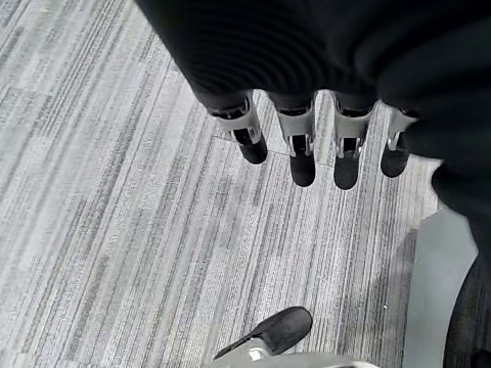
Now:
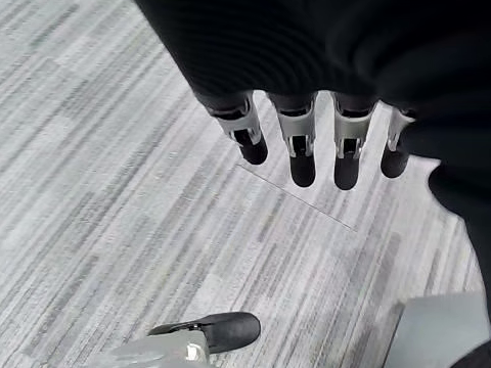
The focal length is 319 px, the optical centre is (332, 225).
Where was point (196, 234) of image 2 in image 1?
[192, 214]
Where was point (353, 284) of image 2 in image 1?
[360, 224]
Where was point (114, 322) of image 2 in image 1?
[139, 313]
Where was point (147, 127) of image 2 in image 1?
[117, 124]
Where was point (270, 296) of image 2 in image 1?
[280, 255]
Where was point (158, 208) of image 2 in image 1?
[149, 198]
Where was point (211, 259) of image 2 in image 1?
[212, 234]
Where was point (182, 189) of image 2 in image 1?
[167, 175]
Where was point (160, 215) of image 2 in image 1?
[153, 204]
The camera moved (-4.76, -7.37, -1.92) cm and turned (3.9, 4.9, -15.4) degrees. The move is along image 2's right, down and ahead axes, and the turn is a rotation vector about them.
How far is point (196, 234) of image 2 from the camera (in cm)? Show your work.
Match in image 1: (192, 214)
Lens distortion: small
Without the rotation = (192, 214) rotated by (-3.9, -4.9, 15.4) degrees = (165, 194)
Parallax in y = 194 - 234 = -40 px
Pixels from centre = 194 - 225 = -31 px
Depth = (focal length × move down - pixels from centre × move ahead) / parallax = (319 × (-7.37) - (-31) × (-1.92)) / (-40) = (-2351.03 - 59.52) / (-40) = -2410.55 / (-40) = 60.3 cm
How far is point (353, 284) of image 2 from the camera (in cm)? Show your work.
Match in image 1: (360, 224)
Lens distortion: small
Without the rotation = (360, 224) rotated by (-3.9, -4.9, 15.4) degrees = (329, 249)
Parallax in y = 249 - 284 = -35 px
Pixels from centre = 249 - 225 = 24 px
Depth = (focal length × move down - pixels from centre × move ahead) / parallax = (319 × (-7.37) - 24 × (-1.92)) / (-35) = (-2351.03 - (-46.08)) / (-35) = -2304.95 / (-35) = 65.9 cm
